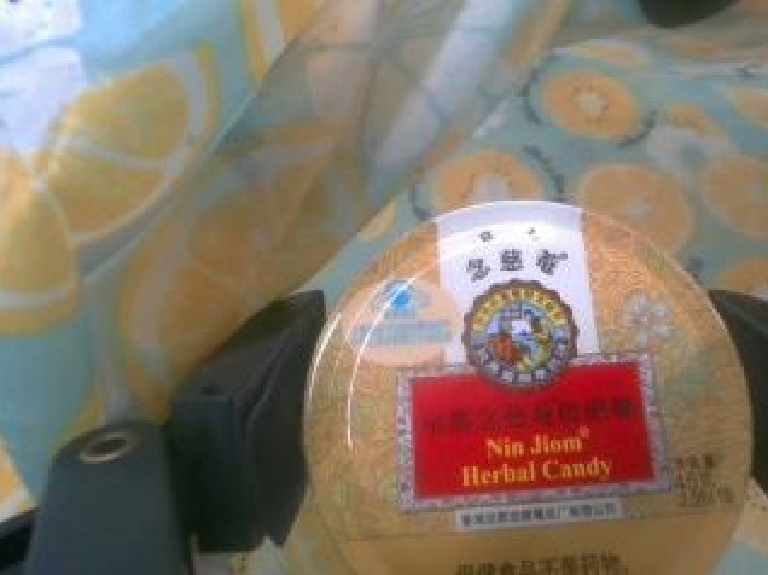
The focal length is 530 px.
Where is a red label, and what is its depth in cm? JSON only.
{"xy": [551, 438], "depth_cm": 6.8}
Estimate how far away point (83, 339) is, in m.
0.064
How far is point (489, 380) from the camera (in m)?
0.071
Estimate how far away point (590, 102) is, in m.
0.246
